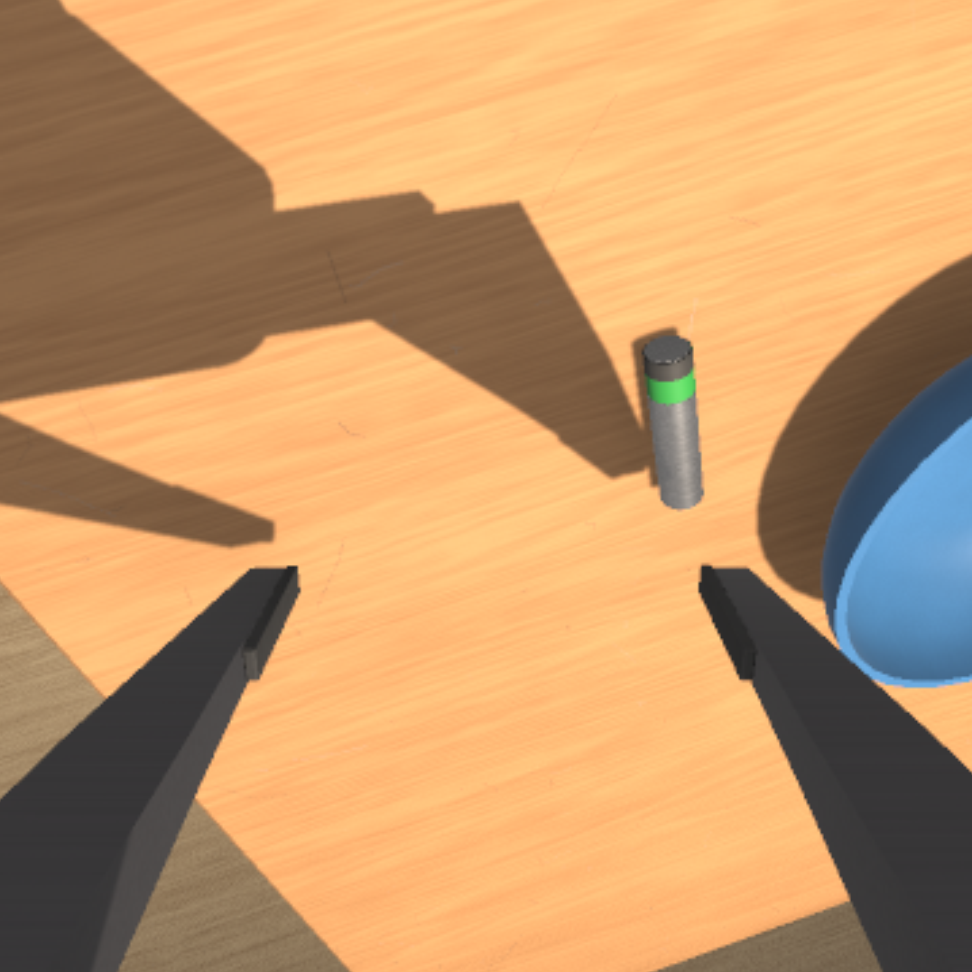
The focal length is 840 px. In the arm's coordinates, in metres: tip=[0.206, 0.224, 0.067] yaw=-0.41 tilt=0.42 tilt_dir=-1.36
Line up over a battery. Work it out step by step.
Battery: at (675, 421)
Going straight down, the gripper lands at: (471, 501)
Error right in the image ≈ 0.044 m
Error up in the image ≈ 0.022 m
Image right, in the arm's axes = (cos(yaw), sin(yaw)) = (cos(-0.41), sin(-0.41)) = (0.917, -0.399)
Image up, in the arm's axes = (-sin(yaw), cos(yaw)) = (0.399, 0.917)
Move = error right × image right + error up × image up = 0.044 × (0.917, -0.399) + 0.022 × (0.399, 0.917) = (0.049, 0.003) m
New position = tip + move = (0.206, 0.224) + (0.049, 0.003) = (0.255, 0.227) m
Distance to move = √(0.049² + 0.003²) = 0.049 m
Lined up to begin with (within 0.02 m)? 0.049 ≥ 0.02, so no
